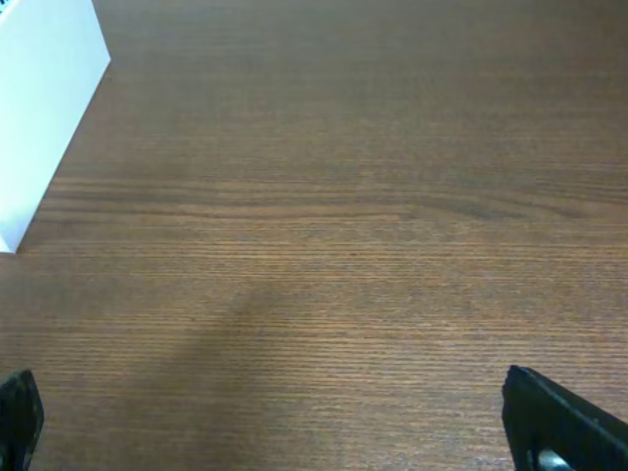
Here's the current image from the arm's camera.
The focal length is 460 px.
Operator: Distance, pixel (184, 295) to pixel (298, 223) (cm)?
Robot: ~7.7 cm
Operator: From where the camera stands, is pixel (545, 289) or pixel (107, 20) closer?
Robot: pixel (545, 289)
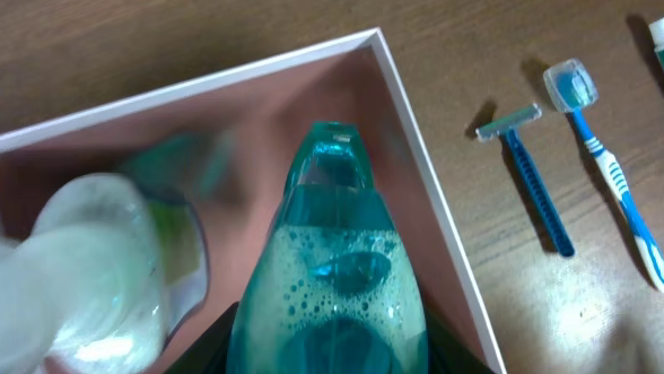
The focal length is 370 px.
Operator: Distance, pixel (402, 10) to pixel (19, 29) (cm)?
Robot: ~27.6 cm
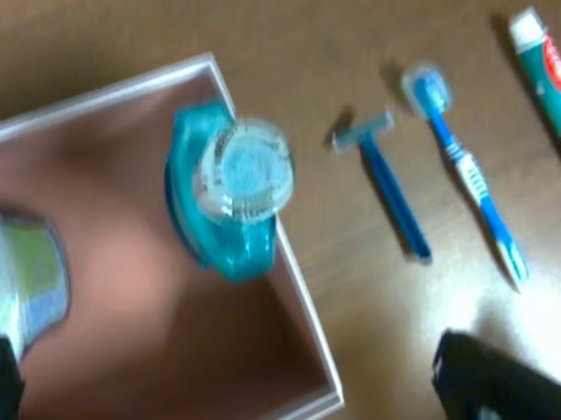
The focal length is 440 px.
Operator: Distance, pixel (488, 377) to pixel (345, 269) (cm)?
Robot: ~24.9 cm
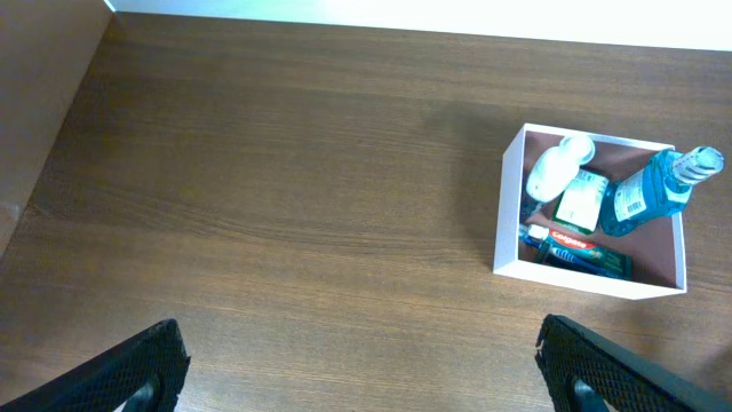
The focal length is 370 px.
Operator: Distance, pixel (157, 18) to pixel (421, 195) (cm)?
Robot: ~61.5 cm
